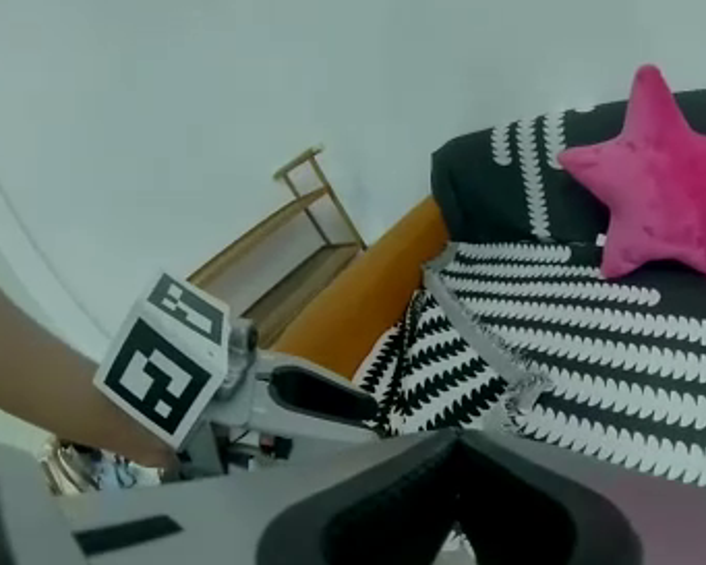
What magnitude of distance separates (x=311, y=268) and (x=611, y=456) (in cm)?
110.6

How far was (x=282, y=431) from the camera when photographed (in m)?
0.207

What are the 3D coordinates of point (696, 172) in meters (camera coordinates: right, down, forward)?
(0.479, -0.169, 0.258)

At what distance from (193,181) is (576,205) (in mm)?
1198

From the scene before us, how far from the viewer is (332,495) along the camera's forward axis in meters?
0.070

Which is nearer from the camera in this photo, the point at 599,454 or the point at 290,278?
the point at 599,454

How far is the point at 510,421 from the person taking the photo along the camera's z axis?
0.380 meters

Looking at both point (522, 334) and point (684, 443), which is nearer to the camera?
point (684, 443)

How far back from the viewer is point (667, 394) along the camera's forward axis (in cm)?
24.9

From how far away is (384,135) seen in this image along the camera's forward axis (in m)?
0.945

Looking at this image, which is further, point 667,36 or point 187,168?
point 187,168

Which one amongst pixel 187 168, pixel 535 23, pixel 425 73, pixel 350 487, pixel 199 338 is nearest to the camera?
pixel 350 487

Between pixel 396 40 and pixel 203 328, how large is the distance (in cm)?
84.1

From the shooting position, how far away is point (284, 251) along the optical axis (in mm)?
1309

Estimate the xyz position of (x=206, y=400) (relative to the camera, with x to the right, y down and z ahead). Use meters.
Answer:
(-0.084, 0.064, 0.174)

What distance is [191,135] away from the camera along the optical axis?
108.6cm

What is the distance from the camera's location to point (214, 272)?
865 mm

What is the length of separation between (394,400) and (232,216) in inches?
36.73

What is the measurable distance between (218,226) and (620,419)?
49.63 inches

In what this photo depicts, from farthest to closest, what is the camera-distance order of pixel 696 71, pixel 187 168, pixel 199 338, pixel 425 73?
pixel 187 168
pixel 425 73
pixel 696 71
pixel 199 338

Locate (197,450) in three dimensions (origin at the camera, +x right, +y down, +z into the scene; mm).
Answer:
(-101, 100, 186)

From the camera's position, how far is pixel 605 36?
1.198 ft

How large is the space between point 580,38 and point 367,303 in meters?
0.708
